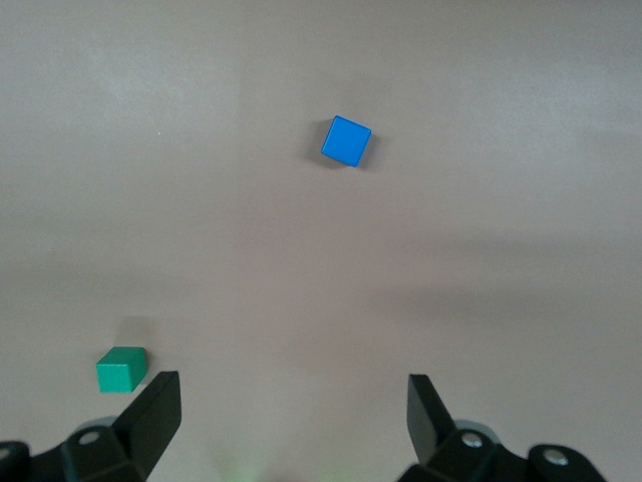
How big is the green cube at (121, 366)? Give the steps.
Real size: about 6.8 cm
Edges: (121, 346), (121, 392)
Size in the image = 392 - 346 = 46 px
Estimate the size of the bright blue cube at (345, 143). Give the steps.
Real size: about 4.9 cm
Edges: (339, 160), (353, 122)
Size in the image = sqrt((353 - 339)^2 + (160 - 122)^2) = 40 px
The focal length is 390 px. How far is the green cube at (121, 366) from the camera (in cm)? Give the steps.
Depth = focal length * real size / size in the image = 390 * 6.8 / 46 = 57.7 cm
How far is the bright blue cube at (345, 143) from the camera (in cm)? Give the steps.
Depth = focal length * real size / size in the image = 390 * 4.9 / 40 = 47.8 cm
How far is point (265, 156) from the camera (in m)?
0.537
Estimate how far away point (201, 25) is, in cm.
49.5
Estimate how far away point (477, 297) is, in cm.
59.0
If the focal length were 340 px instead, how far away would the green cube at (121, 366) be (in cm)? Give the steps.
Depth = focal length * real size / size in the image = 340 * 6.8 / 46 = 50.3 cm
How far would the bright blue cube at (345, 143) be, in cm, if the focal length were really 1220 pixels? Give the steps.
Depth = focal length * real size / size in the image = 1220 * 4.9 / 40 = 149.4 cm
